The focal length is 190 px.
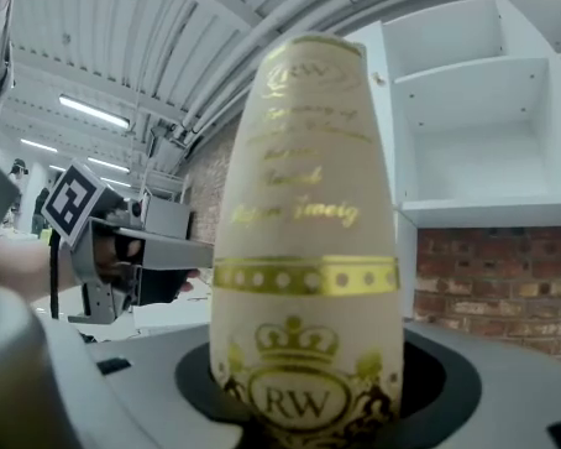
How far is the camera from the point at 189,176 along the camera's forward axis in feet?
10.180

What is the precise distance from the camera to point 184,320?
2.960 feet

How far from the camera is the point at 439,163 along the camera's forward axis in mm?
415

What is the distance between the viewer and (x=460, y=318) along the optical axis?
35.8cm

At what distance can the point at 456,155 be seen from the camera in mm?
374

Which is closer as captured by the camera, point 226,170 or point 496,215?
point 496,215

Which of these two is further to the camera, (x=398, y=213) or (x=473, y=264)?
(x=473, y=264)

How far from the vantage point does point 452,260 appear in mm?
405

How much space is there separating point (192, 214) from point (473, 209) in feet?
8.967

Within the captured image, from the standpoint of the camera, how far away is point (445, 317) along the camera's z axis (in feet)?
1.289

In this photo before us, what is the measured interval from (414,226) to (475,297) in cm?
29.7

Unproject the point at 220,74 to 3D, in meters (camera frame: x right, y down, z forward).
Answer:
(-0.587, -1.286, 1.394)

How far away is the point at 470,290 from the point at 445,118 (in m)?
0.523

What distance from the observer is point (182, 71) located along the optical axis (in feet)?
5.810

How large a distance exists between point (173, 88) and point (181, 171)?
205.4 cm

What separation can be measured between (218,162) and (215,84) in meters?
0.809

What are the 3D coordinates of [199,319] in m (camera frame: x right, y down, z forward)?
(-0.453, 0.505, 0.950)

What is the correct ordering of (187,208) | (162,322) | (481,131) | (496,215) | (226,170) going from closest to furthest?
(496,215)
(481,131)
(162,322)
(226,170)
(187,208)

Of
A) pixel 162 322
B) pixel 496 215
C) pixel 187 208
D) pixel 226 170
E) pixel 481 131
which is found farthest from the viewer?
pixel 187 208

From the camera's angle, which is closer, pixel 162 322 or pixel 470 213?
pixel 470 213

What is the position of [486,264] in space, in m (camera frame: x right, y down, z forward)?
(0.576, 0.122, 0.326)

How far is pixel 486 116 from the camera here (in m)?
0.275

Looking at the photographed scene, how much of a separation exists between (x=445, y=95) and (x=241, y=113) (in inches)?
79.64
